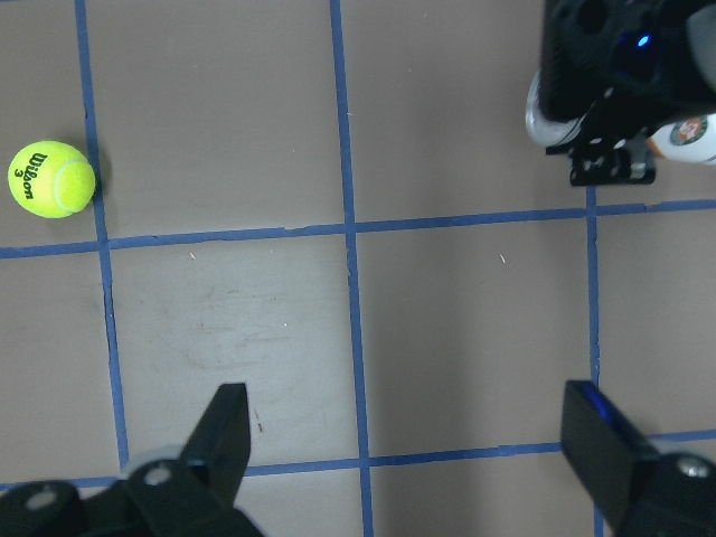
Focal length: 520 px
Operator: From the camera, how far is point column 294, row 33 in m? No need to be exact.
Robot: 0.49 metres
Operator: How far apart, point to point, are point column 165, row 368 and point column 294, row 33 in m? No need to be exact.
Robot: 0.35 metres
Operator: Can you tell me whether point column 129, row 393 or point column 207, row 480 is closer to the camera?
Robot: point column 207, row 480
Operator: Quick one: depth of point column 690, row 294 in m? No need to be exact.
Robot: 0.53 metres
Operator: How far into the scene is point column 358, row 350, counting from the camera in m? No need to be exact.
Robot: 0.52 metres
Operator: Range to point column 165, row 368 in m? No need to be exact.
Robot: 0.51 metres
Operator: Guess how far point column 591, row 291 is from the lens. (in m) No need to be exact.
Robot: 0.52 metres
